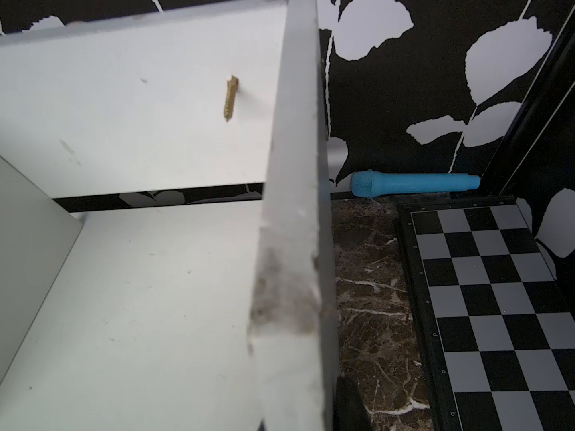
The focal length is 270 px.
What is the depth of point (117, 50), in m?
0.11
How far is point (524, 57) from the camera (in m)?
0.33
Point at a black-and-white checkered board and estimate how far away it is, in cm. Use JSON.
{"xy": [512, 322], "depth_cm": 33.1}
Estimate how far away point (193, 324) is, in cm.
16.2
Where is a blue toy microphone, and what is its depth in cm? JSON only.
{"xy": [412, 182], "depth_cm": 48.3}
